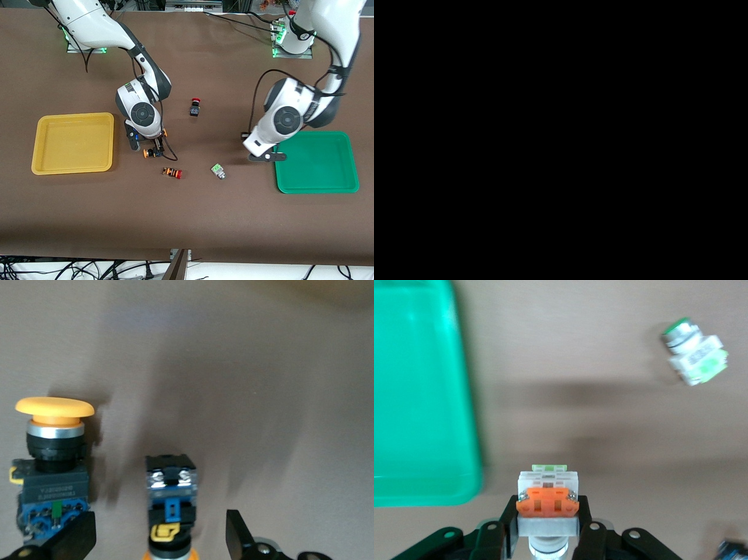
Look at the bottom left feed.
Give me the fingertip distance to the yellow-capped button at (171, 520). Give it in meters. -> 0.032 m
